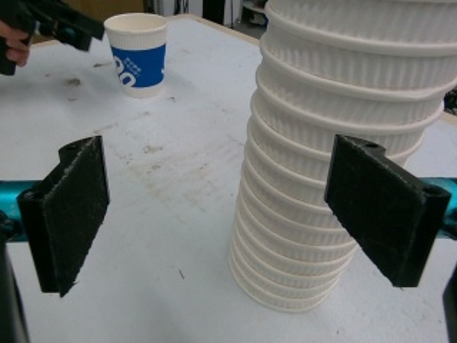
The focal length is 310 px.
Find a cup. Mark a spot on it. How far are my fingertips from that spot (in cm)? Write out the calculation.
Where the fingertips would meet: at (217, 189), depth ≈ 11.2 cm
Cup: at (133, 59), depth ≈ 38.6 cm
Ahead = object depth - fingertip depth = 38.6 - 11.2 = 27.4 cm
Right of the fingertips ≈ -8.2 cm
Down from the fingertips ≈ -14.6 cm
Straight-line distance = √(ahead² + right² + down²) = √(27.4² + (-8.2)² + (-14.6)²) = 32.1 cm
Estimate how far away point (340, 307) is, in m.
0.212
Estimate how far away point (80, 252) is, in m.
0.087
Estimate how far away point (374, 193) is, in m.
0.084
